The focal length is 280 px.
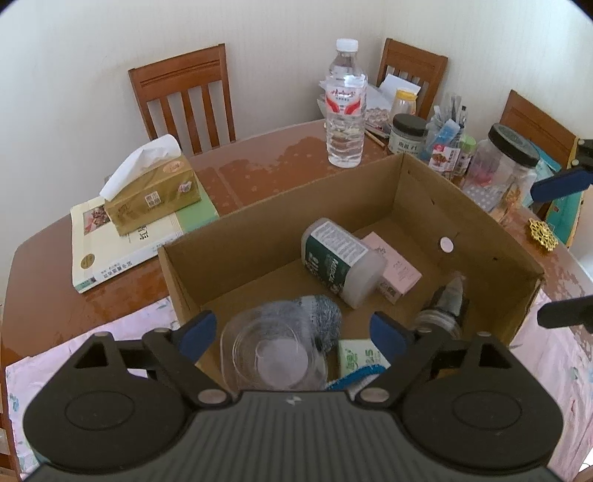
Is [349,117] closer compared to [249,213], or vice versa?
[249,213]

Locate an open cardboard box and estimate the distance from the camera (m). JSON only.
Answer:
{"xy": [278, 230], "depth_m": 0.275}

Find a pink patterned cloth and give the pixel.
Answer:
[55, 356]

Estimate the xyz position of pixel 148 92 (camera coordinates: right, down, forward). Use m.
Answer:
(-0.544, -0.593, 0.813)

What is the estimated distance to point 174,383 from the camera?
6.4 centimetres

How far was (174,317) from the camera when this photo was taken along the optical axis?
0.281 metres

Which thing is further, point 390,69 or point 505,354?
point 390,69

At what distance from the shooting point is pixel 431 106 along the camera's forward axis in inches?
41.53

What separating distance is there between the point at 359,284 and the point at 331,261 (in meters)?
0.034

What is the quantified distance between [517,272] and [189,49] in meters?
1.179

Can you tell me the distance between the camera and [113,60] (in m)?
0.676

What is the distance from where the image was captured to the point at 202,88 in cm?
92.1

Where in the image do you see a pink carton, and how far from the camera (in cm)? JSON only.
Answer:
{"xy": [396, 267], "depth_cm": 28.6}

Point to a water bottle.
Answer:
(344, 111)

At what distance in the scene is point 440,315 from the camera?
0.731ft

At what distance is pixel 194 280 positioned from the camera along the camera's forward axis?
10.17 inches

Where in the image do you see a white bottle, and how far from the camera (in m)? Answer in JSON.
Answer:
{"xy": [341, 260], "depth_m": 0.253}

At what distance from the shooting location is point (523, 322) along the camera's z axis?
15.5 cm

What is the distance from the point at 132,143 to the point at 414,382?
1233mm

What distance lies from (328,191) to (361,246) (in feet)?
0.213

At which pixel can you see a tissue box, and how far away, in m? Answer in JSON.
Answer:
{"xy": [152, 197], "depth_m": 0.325}

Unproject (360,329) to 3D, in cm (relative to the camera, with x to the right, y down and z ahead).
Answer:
(6.9, 8.3, 27.1)

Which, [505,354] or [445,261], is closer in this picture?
[505,354]
